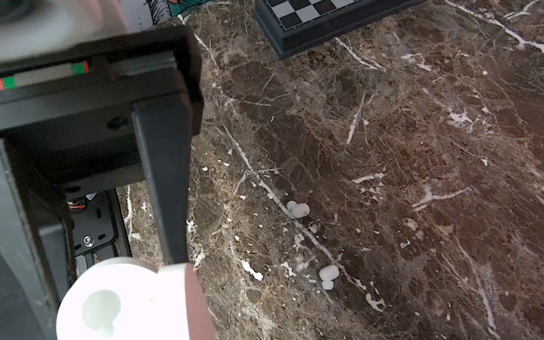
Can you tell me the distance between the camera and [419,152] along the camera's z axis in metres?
0.474

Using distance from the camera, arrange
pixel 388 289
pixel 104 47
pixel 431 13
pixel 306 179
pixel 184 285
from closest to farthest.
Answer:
pixel 184 285 → pixel 104 47 → pixel 388 289 → pixel 306 179 → pixel 431 13

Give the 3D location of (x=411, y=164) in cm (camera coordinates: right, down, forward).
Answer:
(16.9, -0.3, 46.5)

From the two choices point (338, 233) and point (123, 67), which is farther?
point (338, 233)

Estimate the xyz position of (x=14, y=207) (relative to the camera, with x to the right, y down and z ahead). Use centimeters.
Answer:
(-8.2, 1.1, 8.8)

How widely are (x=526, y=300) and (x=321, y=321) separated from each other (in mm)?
206

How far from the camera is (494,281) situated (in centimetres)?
39.6

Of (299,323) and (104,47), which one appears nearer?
(104,47)

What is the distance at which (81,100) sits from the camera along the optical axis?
0.329 feet

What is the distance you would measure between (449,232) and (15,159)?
1.437 feet

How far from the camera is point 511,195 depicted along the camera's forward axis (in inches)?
17.59

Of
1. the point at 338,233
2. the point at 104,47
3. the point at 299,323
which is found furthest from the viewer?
the point at 338,233

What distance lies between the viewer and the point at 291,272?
1.279ft

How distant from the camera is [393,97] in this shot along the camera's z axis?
1.703 feet

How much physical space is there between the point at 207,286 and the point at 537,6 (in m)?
0.610

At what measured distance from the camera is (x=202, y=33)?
59.3cm

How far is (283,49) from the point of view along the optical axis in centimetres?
55.1

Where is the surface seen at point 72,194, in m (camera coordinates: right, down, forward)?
(-0.097, 0.011, 0.141)

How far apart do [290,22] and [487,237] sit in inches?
14.75

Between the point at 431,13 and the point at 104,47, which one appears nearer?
the point at 104,47

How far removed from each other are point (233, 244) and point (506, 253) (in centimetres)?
29.8

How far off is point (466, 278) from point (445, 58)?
11.95 inches

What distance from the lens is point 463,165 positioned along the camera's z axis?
1.528 feet
